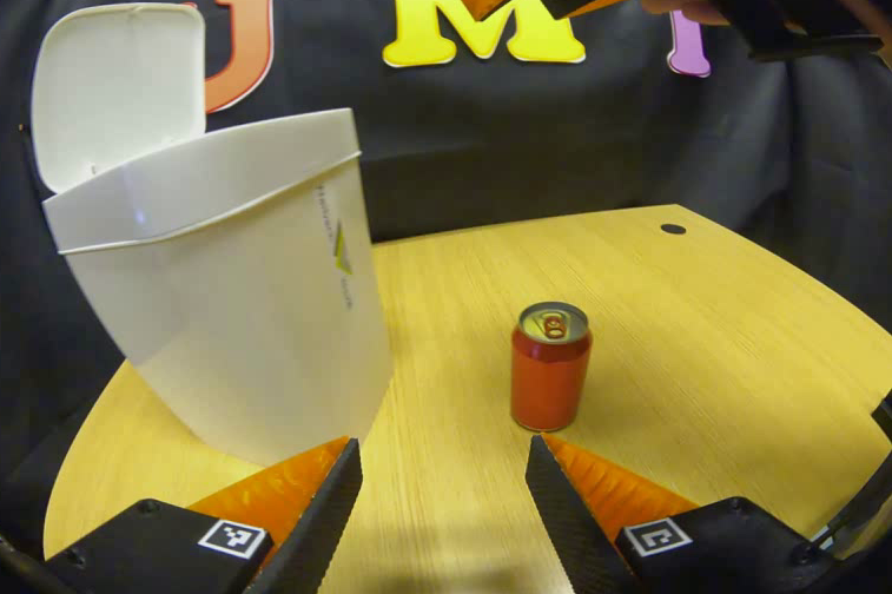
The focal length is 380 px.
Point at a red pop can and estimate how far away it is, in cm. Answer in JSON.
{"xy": [550, 335], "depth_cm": 24.5}
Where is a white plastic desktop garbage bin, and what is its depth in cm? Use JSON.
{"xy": [210, 229], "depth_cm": 14.0}
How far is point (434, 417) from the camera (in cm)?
31.7
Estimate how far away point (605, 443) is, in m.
0.268
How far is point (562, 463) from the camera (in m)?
0.116
